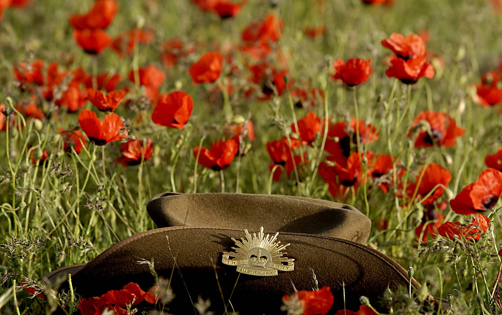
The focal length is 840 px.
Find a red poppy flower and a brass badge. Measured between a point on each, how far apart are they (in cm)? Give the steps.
Red poppy flower: at (345, 173), depth ≈ 76.8 cm
Brass badge: at (258, 255), depth ≈ 60.9 cm
Offset across the image ≈ 9.8 cm
Depth offset = 76.8 − 60.9 = 15.9 cm
Total distance = √(offset across the image² + depth offset²) = √(9.8² + 15.9²) = 18.7 cm
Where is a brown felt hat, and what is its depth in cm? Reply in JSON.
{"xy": [259, 213], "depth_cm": 65.4}
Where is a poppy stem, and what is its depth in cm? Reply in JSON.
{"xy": [359, 149], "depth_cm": 74.6}
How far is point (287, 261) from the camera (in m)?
0.610
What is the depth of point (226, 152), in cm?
74.2
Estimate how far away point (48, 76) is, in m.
0.957
